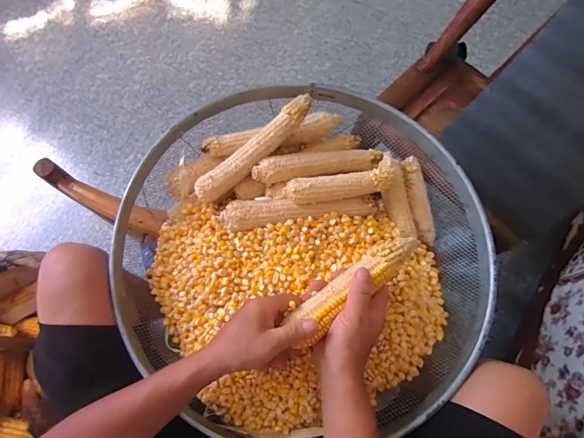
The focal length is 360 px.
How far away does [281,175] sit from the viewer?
52.2cm

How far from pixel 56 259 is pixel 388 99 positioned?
64.5cm

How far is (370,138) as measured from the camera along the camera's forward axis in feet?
2.456

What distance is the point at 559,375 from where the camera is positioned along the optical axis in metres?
0.613

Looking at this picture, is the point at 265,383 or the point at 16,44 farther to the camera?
the point at 16,44

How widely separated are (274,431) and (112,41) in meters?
1.205

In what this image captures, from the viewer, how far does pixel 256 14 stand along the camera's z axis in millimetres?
1207

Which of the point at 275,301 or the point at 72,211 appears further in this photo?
the point at 72,211

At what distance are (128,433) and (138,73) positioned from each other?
1051 mm

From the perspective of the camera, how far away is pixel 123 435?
0.355 m

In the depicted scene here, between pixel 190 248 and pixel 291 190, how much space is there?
16.6cm

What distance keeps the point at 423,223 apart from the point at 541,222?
254 millimetres

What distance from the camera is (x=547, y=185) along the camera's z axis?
656mm

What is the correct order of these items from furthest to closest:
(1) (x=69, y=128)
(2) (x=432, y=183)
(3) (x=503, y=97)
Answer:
(1) (x=69, y=128) > (3) (x=503, y=97) > (2) (x=432, y=183)

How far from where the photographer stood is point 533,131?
657 millimetres

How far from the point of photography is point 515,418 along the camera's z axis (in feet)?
1.352

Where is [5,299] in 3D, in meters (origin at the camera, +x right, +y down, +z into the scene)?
(-0.582, 0.165, 0.671)

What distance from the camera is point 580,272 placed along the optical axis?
0.698 meters

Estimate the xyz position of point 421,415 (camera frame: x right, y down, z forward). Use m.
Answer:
(0.158, 0.243, 0.443)

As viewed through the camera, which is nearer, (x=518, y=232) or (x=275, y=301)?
(x=275, y=301)

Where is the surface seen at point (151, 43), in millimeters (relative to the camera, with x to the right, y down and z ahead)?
(-445, -545, 1140)

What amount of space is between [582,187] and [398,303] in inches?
15.13

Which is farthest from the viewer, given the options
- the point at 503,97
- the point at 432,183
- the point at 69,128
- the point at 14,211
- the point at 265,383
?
the point at 69,128
